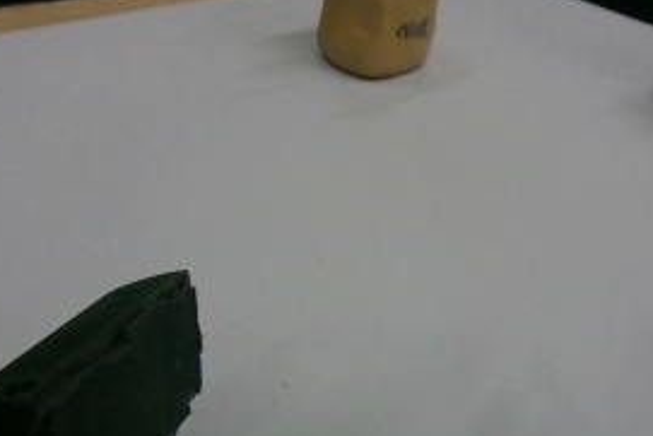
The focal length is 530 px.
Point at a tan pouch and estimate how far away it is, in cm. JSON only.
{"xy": [377, 20], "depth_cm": 33.5}
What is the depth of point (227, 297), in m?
0.202
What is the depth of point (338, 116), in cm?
31.7
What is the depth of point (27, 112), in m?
0.273
